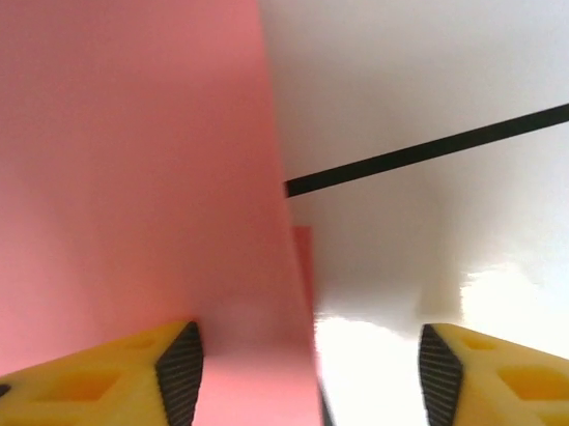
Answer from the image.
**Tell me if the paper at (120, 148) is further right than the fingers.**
no

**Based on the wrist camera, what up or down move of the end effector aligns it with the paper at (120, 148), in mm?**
up by 39 mm

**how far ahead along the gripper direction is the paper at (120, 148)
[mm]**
22 mm

